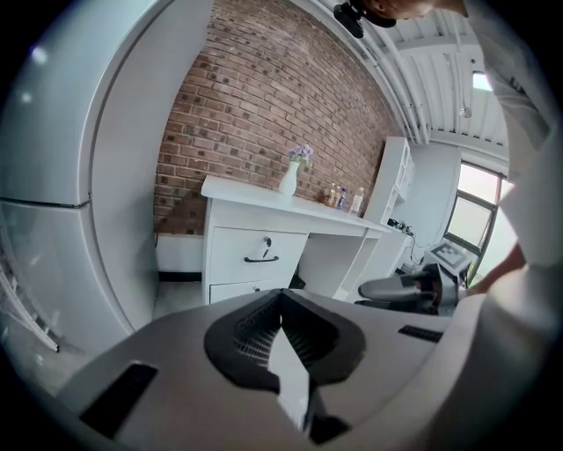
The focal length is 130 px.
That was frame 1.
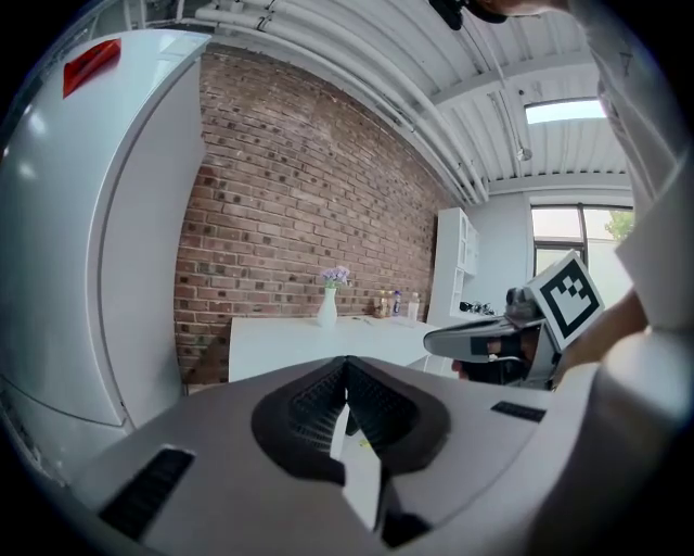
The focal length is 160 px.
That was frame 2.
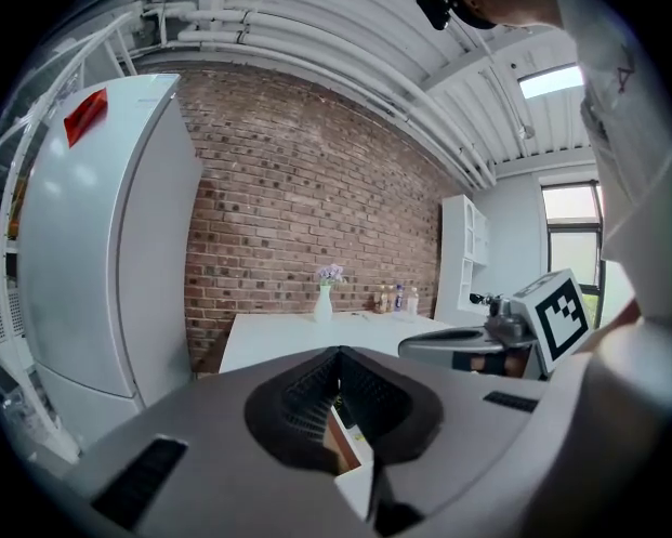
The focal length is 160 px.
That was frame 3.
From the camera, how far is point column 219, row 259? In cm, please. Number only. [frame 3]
77.3
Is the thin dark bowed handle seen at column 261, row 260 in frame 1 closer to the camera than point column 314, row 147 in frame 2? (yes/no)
Yes.
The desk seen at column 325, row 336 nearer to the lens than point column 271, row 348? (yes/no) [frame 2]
No.
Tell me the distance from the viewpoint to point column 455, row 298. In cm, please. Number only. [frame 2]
166.5
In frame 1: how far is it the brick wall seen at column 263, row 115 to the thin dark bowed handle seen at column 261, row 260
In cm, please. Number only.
85.3
